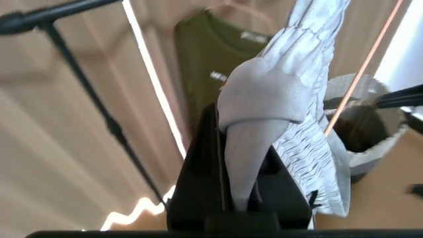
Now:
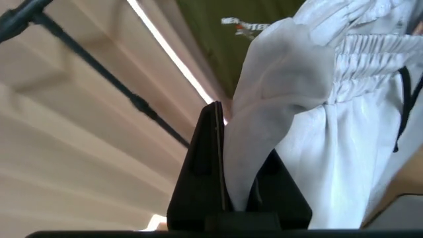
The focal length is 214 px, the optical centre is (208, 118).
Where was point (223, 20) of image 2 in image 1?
[212, 74]
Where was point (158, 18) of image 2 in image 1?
[155, 52]
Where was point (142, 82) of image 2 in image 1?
[119, 102]
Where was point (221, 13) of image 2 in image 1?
[213, 67]
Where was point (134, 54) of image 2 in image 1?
[121, 75]
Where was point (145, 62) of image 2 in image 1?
[128, 85]
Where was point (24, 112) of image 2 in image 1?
out of view
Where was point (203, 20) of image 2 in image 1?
[195, 68]
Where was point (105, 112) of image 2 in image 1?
[70, 119]
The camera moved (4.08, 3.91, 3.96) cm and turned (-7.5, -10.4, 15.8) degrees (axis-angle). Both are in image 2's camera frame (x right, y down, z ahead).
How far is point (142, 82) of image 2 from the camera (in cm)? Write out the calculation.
Match in image 1: (119, 102)
Lens distortion: small
Without the rotation = (119, 102) rotated by (7.5, 10.4, -15.8) degrees = (156, 94)
Disparity in x = 156 - 142 = 14 px
Pixels from centre = 156 - 208 = -52 px
Depth = (focal length · move right - pixels from centre · move ahead) / disparity = (214 · 4.08 - (-52) · 3.96) / 14 = (873.12 - (-205.92)) / 14 = 1079.04 / 14 = 77.1 cm
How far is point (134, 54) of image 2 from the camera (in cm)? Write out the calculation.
Match in image 1: (121, 75)
Lens distortion: small
Without the rotation = (121, 75) rotated by (7.5, 10.4, -15.8) degrees = (150, 68)
Disparity in x = 150 - 134 = 16 px
Pixels from centre = 150 - 208 = -58 px
Depth = (focal length · move right - pixels from centre · move ahead) / disparity = (214 · 4.08 - (-58) · 3.96) / 16 = (873.12 - (-229.68)) / 16 = 1102.8 / 16 = 68.9 cm
